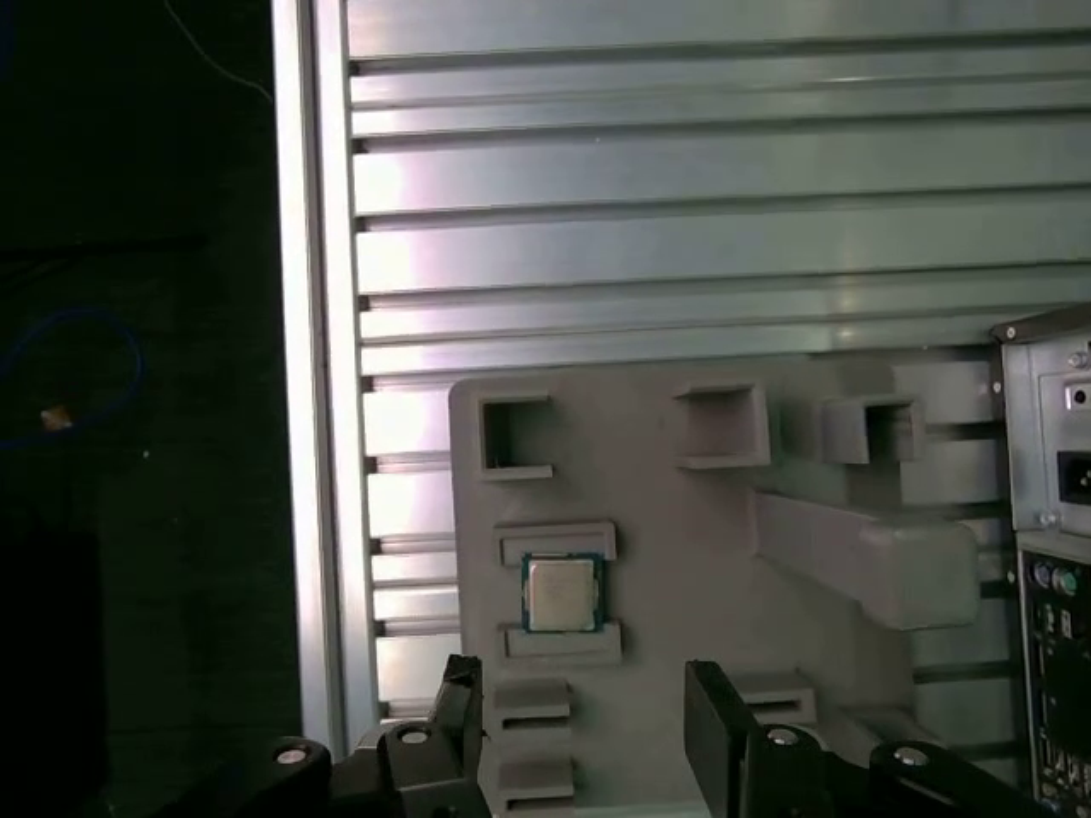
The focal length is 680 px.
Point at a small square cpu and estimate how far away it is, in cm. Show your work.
Pixel: (563, 583)
Endpoints: (522, 593), (602, 593)
Apparent span = 602 - 522 = 80 px
Actual span ≈ 3.7 cm
Depth = focal length · actual span / apparent span = 680 · 3.7 / 80 = 31.4 cm
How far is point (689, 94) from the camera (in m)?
0.339
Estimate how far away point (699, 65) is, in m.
0.340
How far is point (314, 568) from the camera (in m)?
0.328
